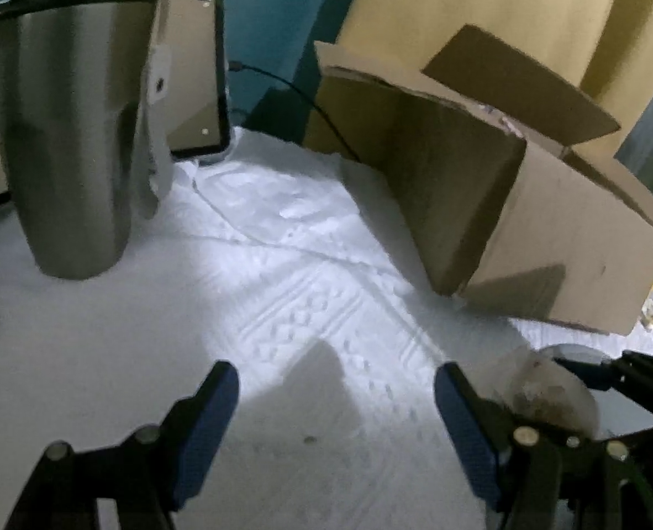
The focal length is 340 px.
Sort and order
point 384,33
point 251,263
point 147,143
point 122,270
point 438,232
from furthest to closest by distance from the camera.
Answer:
1. point 384,33
2. point 438,232
3. point 251,263
4. point 122,270
5. point 147,143

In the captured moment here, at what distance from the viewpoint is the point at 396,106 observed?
0.358 metres

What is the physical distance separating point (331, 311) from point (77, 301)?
144 millimetres

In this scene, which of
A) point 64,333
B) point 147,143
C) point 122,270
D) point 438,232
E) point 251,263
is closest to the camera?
point 64,333

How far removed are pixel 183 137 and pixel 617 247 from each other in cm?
36.9

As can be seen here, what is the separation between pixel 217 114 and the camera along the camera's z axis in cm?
27.0

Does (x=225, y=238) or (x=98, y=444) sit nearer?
(x=98, y=444)

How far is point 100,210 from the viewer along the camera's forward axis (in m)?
0.146

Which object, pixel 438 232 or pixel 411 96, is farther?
pixel 411 96

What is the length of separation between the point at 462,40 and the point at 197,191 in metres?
0.280

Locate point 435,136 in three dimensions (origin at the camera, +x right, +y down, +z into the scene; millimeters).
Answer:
(94, -114, 271)

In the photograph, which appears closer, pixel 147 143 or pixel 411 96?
pixel 147 143

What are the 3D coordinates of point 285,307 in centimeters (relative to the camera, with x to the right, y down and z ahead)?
(-2.3, 2.3, 18.4)

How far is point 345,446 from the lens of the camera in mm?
133

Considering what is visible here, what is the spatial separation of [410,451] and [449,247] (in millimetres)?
142

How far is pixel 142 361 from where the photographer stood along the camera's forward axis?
5.30 inches

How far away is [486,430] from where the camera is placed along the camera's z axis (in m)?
0.072

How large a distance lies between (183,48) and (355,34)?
0.574 ft

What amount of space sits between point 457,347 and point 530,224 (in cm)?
9.1

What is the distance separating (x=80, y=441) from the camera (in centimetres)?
9.6

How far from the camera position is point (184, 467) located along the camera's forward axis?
0.064m

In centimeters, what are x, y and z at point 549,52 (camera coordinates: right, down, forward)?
(27.9, -27.5, 29.6)

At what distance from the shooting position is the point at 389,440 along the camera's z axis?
14.0cm
